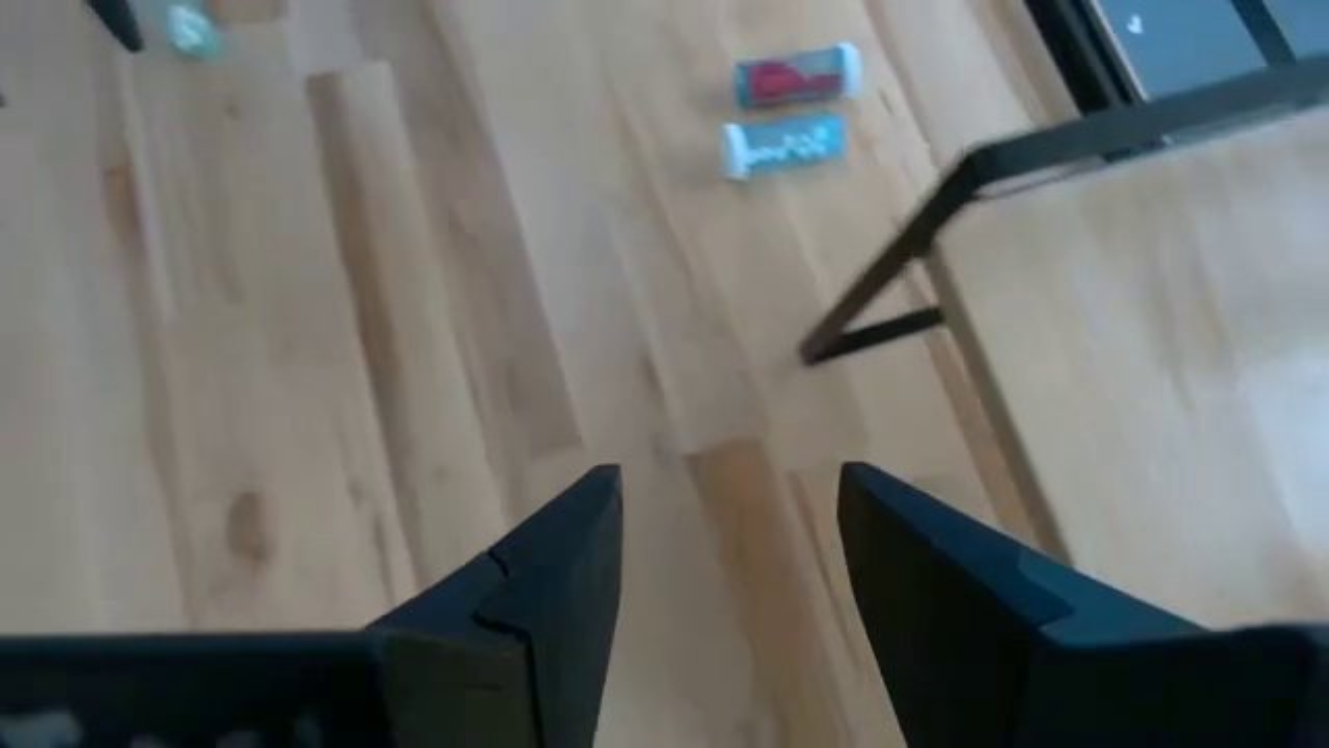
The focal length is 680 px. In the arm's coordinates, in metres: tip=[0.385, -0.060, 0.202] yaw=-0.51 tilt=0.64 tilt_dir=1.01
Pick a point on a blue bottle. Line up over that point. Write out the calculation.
Blue bottle: pixel (779, 142)
Spot straight below the gripper: (682, 541)
Offset right in the picture ≈ 0.048 m
Offset up in the picture ≈ 0.202 m
Picture right, in the arm's axes = (cos(yaw), sin(yaw)) = (cos(-0.51), sin(-0.51)) = (0.873, -0.488)
Picture up, in the arm's axes = (-sin(yaw), cos(yaw)) = (0.488, 0.873)
Move = offset right × picture right + offset up × picture up = 0.048 × (0.873, -0.488) + 0.202 × (0.488, 0.873) = (0.140, 0.153) m
Target = tip + move = (0.385, -0.060) + (0.140, 0.153) = (0.525, 0.093) m
Length of the move = √(0.140² + 0.153²) = 0.207 m
Lined up before the move (within 0.02 m)? 0.207 ≥ 0.02, so no
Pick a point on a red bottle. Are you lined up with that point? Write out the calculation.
Red bottle: pixel (796, 77)
Spot straight below the gripper: (682, 541)
Offset right in the picture ≈ 0.057 m
Offset up in the picture ≈ 0.237 m
Picture right, in the arm's axes = (cos(yaw), sin(yaw)) = (cos(-0.51), sin(-0.51)) = (0.873, -0.488)
Picture up, in the arm's axes = (-sin(yaw), cos(yaw)) = (0.488, 0.873)
Move = offset right × picture right + offset up × picture up = 0.057 × (0.873, -0.488) + 0.237 × (0.488, 0.873) = (0.165, 0.179) m
Target = tip + move = (0.385, -0.060) + (0.165, 0.179) = (0.550, 0.119) m
Length of the move = √(0.165² + 0.179²) = 0.243 m
Lined up (within 0.02 m)? 0.243 ≥ 0.02, so no
